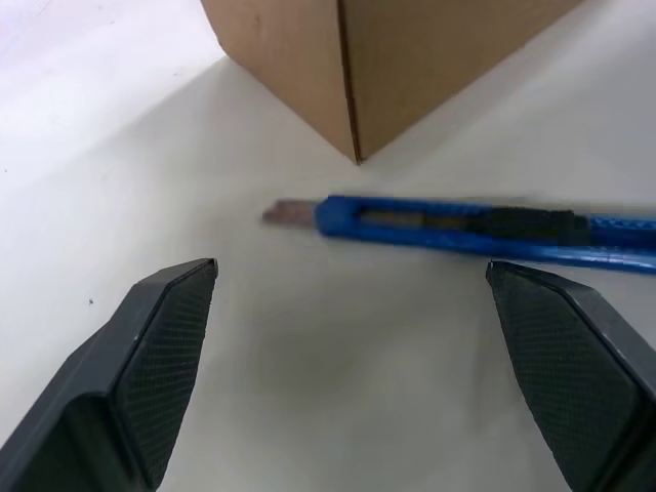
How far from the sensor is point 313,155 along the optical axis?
0.426 ft

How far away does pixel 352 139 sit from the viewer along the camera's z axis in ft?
0.38

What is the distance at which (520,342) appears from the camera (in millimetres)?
84

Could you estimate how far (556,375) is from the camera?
72 millimetres

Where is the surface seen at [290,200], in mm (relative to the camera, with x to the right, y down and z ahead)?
(-11, -14, 122)

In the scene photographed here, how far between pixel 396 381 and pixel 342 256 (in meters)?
0.04

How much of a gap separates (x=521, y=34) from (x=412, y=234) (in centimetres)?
8.3

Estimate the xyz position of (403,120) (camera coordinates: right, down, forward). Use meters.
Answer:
(0.023, -0.039, 0.123)

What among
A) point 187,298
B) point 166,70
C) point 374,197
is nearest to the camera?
point 187,298

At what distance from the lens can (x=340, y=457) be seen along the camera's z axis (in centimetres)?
8.3

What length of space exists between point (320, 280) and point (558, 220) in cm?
6.2

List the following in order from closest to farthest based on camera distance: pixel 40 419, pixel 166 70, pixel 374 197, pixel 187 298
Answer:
pixel 40 419 → pixel 187 298 → pixel 374 197 → pixel 166 70

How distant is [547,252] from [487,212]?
18 mm

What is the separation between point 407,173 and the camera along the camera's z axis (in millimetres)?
119

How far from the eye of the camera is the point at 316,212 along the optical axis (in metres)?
0.12

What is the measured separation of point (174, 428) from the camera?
0.238 feet

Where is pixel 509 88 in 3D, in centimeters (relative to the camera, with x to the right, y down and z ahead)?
(5.9, -5.2, 13.1)

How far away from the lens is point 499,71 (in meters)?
0.14

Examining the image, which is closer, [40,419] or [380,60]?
[40,419]

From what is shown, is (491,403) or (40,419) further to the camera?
(491,403)

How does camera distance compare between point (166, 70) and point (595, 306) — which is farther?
point (166, 70)

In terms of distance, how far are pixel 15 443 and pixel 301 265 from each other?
2.73 inches
